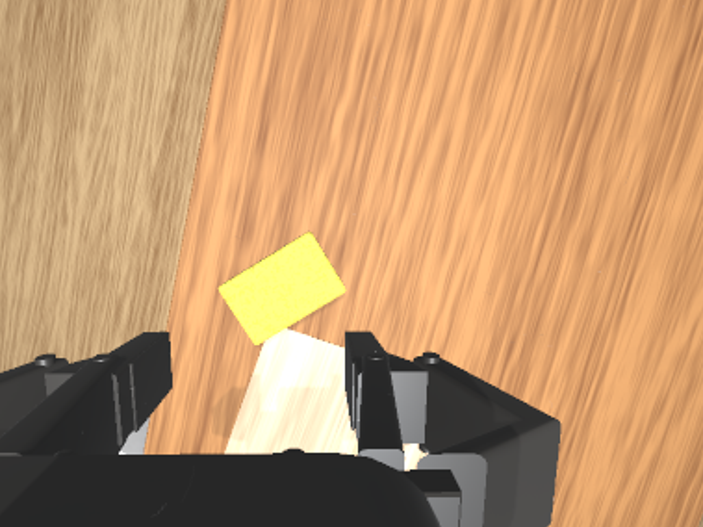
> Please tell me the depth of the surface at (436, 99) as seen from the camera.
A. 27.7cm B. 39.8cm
B.
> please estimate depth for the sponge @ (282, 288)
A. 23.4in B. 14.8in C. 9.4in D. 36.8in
B.
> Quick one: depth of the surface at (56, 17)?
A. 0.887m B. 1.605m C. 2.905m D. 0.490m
A.
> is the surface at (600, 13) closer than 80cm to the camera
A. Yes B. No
A.
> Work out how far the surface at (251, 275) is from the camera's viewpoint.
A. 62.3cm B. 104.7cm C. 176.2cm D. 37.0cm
D.
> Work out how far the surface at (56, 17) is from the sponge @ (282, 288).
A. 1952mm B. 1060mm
B.
